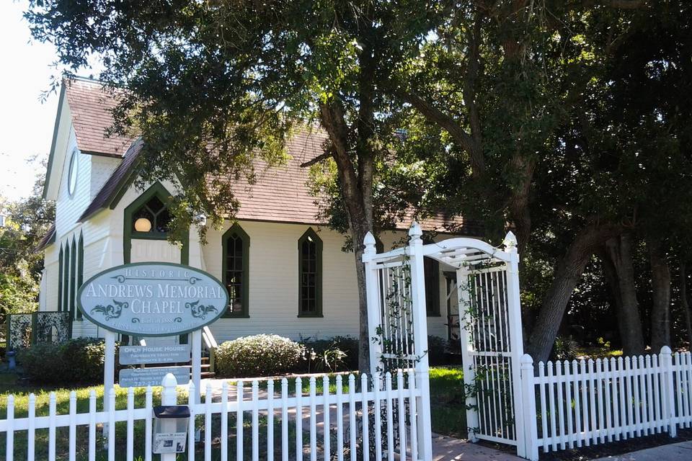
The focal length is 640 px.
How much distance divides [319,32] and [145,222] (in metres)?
9.63

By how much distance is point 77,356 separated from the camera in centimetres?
1498

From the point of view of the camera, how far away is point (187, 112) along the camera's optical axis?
37.7 feet

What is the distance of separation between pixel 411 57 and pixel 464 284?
399 cm

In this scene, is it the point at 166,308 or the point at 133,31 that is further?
the point at 133,31

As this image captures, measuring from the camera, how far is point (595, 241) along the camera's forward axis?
13219mm

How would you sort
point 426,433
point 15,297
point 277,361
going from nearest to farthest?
point 426,433
point 277,361
point 15,297

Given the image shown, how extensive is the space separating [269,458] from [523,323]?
1218 centimetres

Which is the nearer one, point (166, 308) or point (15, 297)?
point (166, 308)

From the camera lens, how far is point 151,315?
772 centimetres

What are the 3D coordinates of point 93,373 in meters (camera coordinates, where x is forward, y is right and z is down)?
(15.23, -5.97, 3.38)

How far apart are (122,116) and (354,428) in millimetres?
8097

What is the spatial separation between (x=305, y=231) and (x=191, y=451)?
15119 millimetres

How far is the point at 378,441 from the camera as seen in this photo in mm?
7031

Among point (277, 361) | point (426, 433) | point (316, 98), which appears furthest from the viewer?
point (277, 361)

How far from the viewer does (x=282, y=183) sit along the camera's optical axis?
21656 millimetres

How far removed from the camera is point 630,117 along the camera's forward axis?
12.9 m

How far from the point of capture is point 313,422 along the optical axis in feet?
21.3

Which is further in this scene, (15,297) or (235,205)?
(15,297)

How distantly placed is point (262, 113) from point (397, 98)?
2924 millimetres

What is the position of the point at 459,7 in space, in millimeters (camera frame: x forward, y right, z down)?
(10586, 1865, -3665)

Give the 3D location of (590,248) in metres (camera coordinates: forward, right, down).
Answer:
(13.33, 5.06, 0.37)

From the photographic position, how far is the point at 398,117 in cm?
1383
